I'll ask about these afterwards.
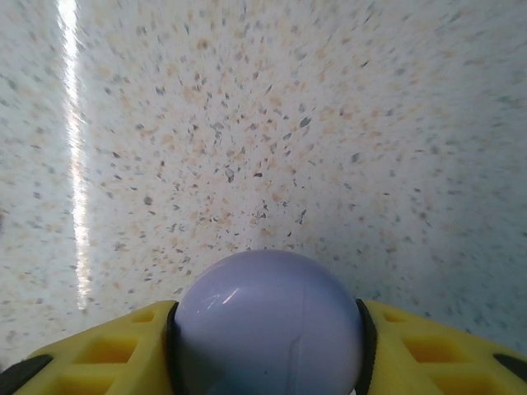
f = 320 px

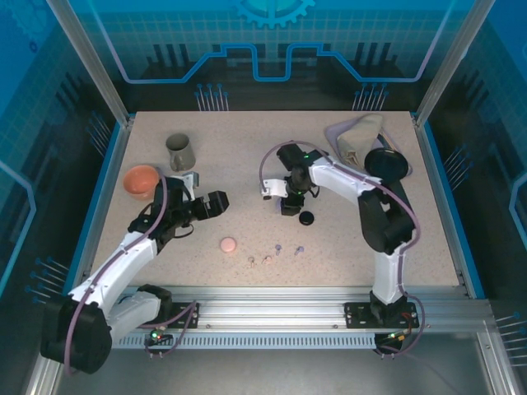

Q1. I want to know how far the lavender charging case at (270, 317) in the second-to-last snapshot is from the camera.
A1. around 7.0 centimetres

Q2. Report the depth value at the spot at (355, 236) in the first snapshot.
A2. around 14.3 centimetres

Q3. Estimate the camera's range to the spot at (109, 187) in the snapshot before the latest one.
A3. around 13.6 centimetres

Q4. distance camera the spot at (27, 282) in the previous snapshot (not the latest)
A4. around 14.0 centimetres

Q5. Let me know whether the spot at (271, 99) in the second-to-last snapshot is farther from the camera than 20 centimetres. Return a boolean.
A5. false

